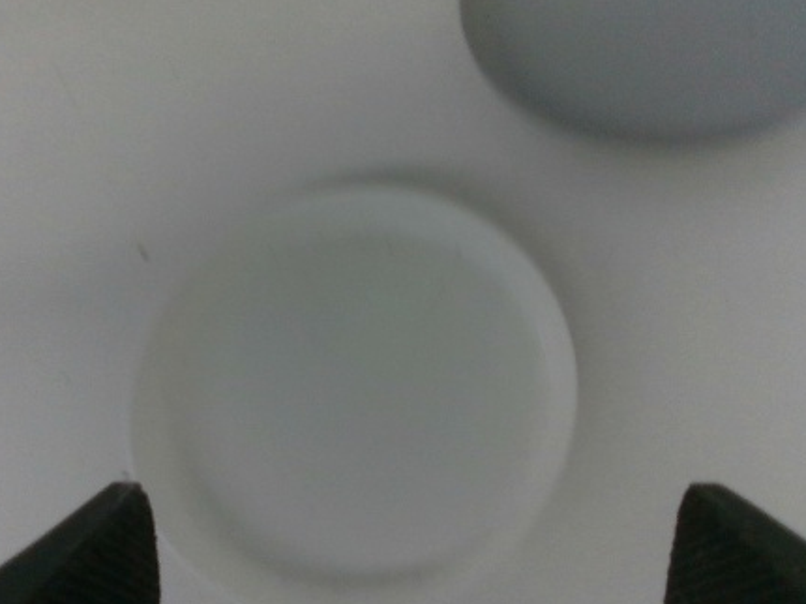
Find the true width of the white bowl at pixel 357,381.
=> 18.3 centimetres
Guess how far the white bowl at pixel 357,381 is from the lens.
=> 36.1 centimetres
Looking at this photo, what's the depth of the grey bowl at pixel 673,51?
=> 38.3 centimetres
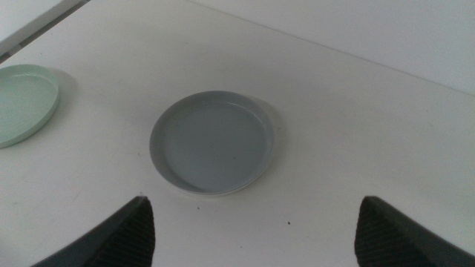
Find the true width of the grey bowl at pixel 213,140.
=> 18.5 centimetres
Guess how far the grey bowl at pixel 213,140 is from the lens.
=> 51.1 centimetres
